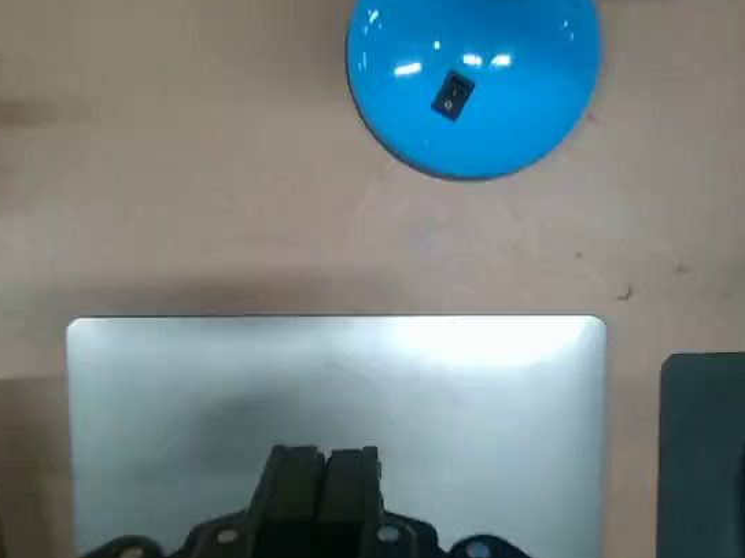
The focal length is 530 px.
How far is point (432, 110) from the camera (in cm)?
28.7
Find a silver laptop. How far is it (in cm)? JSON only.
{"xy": [480, 407], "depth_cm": 30.5}
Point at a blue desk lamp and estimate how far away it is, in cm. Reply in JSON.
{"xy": [474, 67], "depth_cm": 28.9}
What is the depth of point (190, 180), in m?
0.299
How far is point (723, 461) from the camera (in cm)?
31.6
